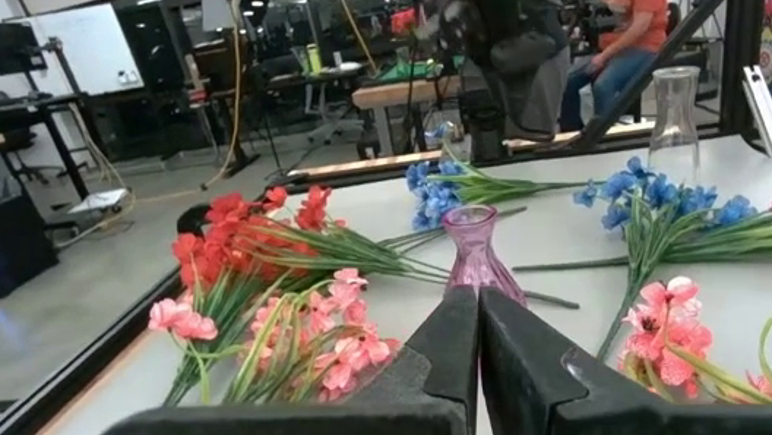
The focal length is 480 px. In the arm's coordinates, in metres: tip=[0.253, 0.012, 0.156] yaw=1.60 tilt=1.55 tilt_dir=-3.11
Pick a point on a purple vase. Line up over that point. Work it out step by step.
Purple vase: pixel (470, 249)
Going straight down, the gripper lands: below the picture
Offset right in the picture: about 0.005 m
Offset up in the picture: about 0.193 m
Picture right, in the arm's axes = (cos(yaw), sin(yaw)) = (cos(1.60), sin(1.60)) = (-0.029, 1.000)
Picture up, in the arm's axes = (-sin(yaw), cos(yaw)) = (-1.000, -0.029)
Move = offset right * picture right + offset up * picture up = 0.005 * (-0.029, 1.000) + 0.193 * (-1.000, -0.029) = (-0.193, -0.001) m
New position = tip + move = (0.253, 0.012) + (-0.193, -0.001) = (0.060, 0.011) m
Distance to move = sqrt((-0.193)^2 + (-0.001)^2) = 0.193 m
Already lined up (within 0.02 m)? 0.193 >= 0.02, so no
